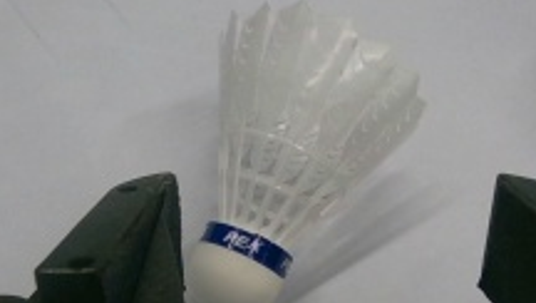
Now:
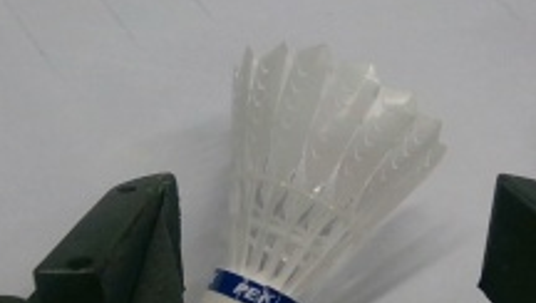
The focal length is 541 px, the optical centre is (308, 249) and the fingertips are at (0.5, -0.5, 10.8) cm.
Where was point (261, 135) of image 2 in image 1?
[246, 91]
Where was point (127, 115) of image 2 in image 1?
[120, 91]
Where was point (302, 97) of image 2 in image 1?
[284, 52]
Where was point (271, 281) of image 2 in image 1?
[260, 230]
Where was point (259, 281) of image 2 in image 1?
[248, 230]
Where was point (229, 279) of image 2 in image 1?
[220, 229]
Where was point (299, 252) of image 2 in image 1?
[286, 201]
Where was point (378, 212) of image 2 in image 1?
[363, 162]
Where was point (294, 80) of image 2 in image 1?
[276, 36]
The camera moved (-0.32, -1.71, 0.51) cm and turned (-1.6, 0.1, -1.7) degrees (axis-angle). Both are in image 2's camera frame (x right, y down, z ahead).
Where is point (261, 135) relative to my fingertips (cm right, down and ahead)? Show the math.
In image 1: (246, 91)
Lens distortion: small
With the camera's turn undone = (246, 91) rotated by (1.6, -0.1, 1.7) degrees = (249, 73)
Parallax in y = 73 - 135 = -62 px
Pixels from centre = 73 - 249 = -176 px
Depth = (focal length × move down - pixels from centre × move ahead) / parallax = (541 × (-1.71) - (-176) × 0.51) / (-62) = (-925.11 - (-89.76)) / (-62) = -835.35 / (-62) = 13.5 cm
Right of the camera = (x - centre x) × depth / focal length = (261 - 308) × 13.5 / 541 = -1.2 cm
Down from the camera = (y - centre y) × depth / focal length = (135 - 249) × 13.5 / 541 = -2.8 cm
From the fingertips = (right, down, depth) - fingertips = (-1.2, -2.8, 13.5) - (0.5, -0.5, 10.8) = (-1.7, -2.3, 2.7) cm
Between the fingers? no
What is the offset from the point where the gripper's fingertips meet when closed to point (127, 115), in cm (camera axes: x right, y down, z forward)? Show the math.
In image 1: (120, 91)
Lens distortion: small
With the camera's turn undone = (120, 91) rotated by (1.6, -0.1, 1.7) degrees = (122, 69)
Parallax in y = 69 - 115 = -46 px
Pixels from centre = 69 - 249 = -180 px
Depth = (focal length × move down - pixels from centre × move ahead) / parallax = (541 × (-1.71) - (-180) × 0.51) / (-46) = (-925.11 - (-91.8)) / (-46) = -833.31 / (-46) = 18.1 cm
Right of the camera = (x - centre x) × depth / focal length = (127 - 308) × 18.1 / 541 = -6.1 cm
Down from the camera = (y - centre y) × depth / focal length = (115 - 249) × 18.1 / 541 = -4.5 cm
From the fingertips = (right, down, depth) - fingertips = (-6.1, -4.5, 18.1) - (0.5, -0.5, 10.8) = (-6.6, -4.0, 7.3) cm
Between the fingers? no
